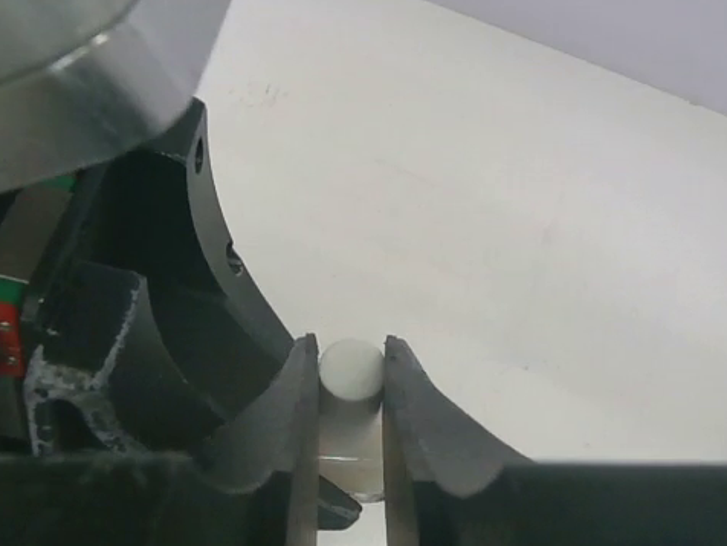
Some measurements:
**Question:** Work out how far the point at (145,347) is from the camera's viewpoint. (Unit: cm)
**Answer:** 10.3

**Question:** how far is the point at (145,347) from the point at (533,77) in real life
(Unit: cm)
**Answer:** 67.2

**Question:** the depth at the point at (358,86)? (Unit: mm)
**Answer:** 653

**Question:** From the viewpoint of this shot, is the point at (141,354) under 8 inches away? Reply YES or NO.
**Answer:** YES

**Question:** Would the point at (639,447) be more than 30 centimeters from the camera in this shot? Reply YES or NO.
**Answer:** YES

